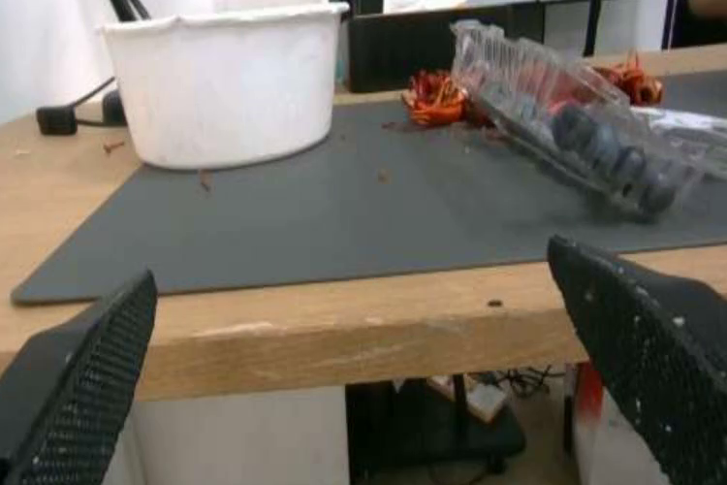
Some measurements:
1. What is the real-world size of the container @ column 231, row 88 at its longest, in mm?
182 millimetres.
